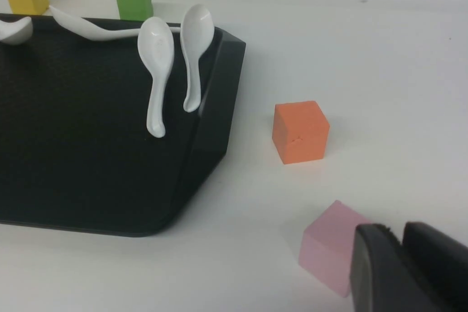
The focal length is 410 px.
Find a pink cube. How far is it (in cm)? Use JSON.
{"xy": [329, 234], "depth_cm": 24.7}
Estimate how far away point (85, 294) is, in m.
0.259
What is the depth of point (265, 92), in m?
0.424
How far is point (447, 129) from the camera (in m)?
0.371
